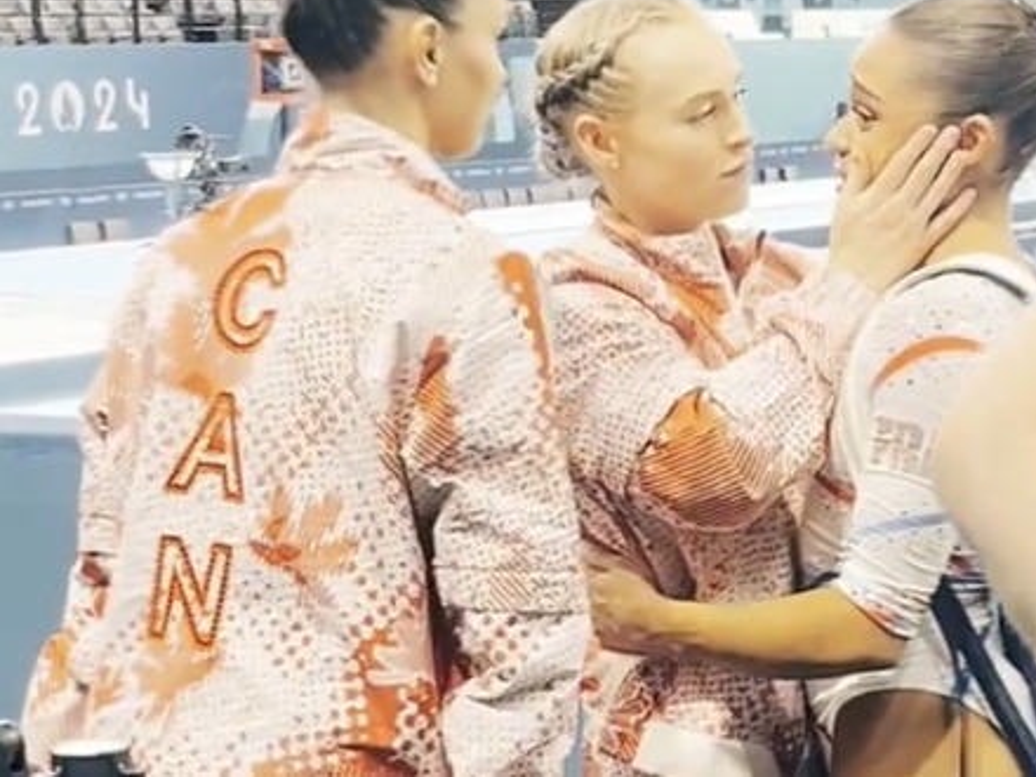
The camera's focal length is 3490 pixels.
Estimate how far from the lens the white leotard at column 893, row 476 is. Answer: 130.6 in
